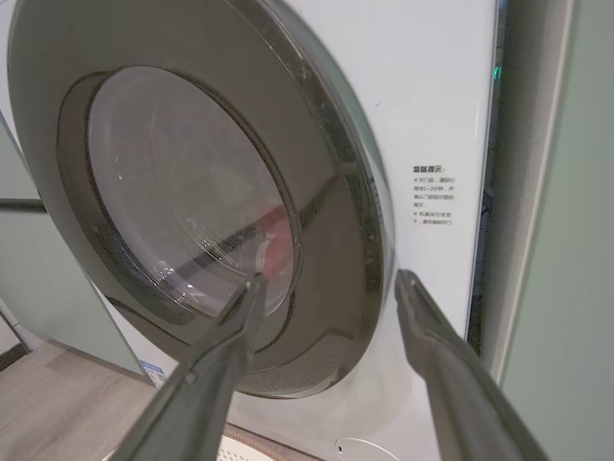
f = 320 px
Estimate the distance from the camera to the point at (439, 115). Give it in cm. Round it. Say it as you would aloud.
twenty centimetres

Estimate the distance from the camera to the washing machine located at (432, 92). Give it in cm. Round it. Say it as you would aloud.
twenty centimetres

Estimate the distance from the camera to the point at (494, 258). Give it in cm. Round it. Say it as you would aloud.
twenty-six centimetres

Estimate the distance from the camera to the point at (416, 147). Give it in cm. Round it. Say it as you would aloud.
twenty-two centimetres

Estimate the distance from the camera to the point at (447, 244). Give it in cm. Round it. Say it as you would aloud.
twenty-five centimetres

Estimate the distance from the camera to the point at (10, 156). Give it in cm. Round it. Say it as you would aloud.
forty-nine centimetres

